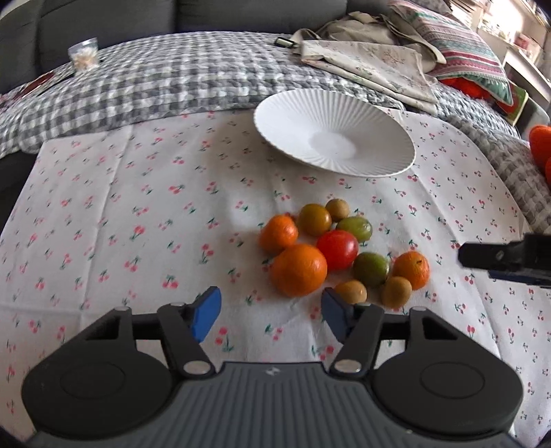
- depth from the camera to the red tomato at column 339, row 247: 0.211 m
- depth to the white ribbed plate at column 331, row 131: 0.353 m
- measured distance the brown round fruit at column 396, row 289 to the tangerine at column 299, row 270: 0.087 m
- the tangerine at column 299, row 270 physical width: 0.044 m
